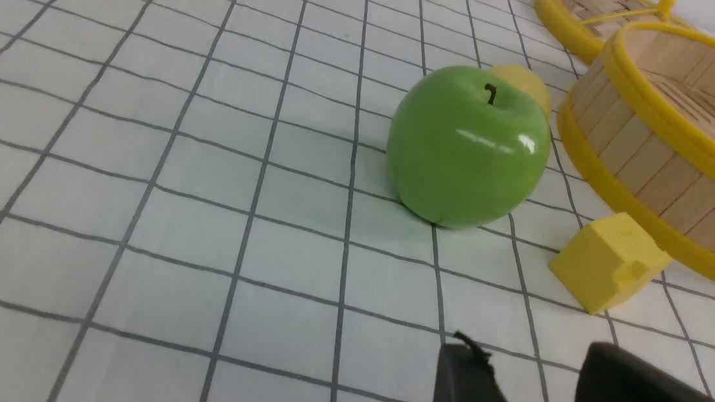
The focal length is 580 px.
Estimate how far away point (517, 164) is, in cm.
26.9
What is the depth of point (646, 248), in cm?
29.1
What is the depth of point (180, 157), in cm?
28.7
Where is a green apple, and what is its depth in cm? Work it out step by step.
Location: (468, 144)
Endpoints: (424, 218), (505, 81)
Apparent size = sqrt((505 - 424)^2 + (218 - 81)^2) = 159 px
Real size ≈ 7.7 cm
Distance from the camera = focal length * real size / apparent size = 580 * 7.7 / 159 = 28.1 cm
